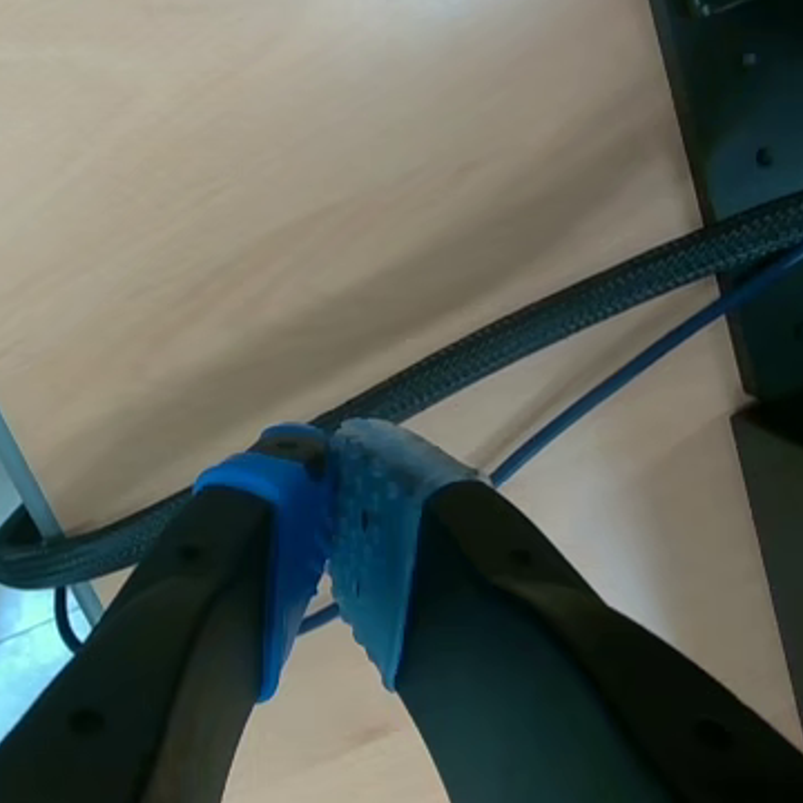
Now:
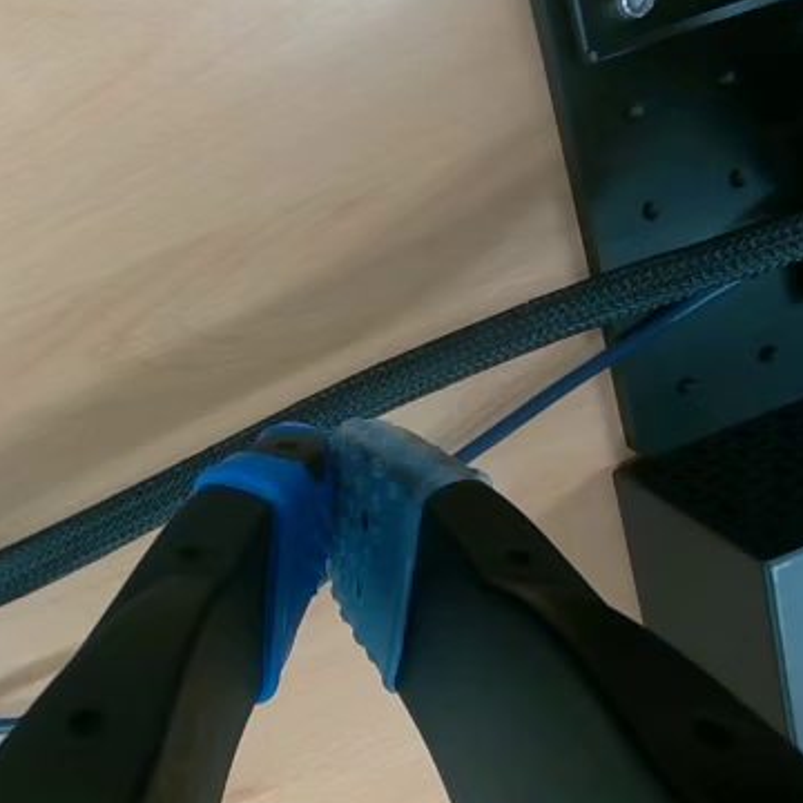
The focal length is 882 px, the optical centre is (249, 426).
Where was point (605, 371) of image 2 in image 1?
[721, 318]
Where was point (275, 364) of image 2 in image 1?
[399, 324]
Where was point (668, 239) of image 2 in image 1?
[782, 185]
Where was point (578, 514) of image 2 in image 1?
[694, 459]
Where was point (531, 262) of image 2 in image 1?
[645, 213]
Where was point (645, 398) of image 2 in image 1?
[762, 342]
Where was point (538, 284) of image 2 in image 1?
[652, 235]
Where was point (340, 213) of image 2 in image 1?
[458, 177]
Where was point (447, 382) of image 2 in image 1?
[568, 333]
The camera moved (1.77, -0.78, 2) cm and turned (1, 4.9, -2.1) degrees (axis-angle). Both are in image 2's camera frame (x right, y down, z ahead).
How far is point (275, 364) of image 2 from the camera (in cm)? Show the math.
In image 1: (399, 324)
Lens distortion: small
Corrected for the turn = (399, 324) rotated by (-1, -4.9, 2.1) degrees = (325, 345)
Parallax in x = 325 - 275 = 50 px
Pixels from centre = 325 - 249 = 76 px
Depth = (focal length * move right - pixels from centre * move ahead) / parallax = (882 * 1.77 - 76 * 2) / 50 = (1561.14 - 152) / 50 = 1409.14 / 50 = 28.2 cm
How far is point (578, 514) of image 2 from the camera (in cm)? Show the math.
In image 1: (694, 459)
Lens distortion: small
Corrected for the turn = (694, 459) rotated by (-1, -4.9, 2.1) degrees = (602, 487)
Parallax in y = 487 - 514 = -27 px
Pixels from centre = 487 - 426 = 61 px
Depth = (focal length * move down - pixels from centre * move ahead) / parallax = (882 * (-0.78) - 61 * 2) / (-27) = (-687.96 - 122) / (-27) = -809.96 / (-27) = 30.0 cm
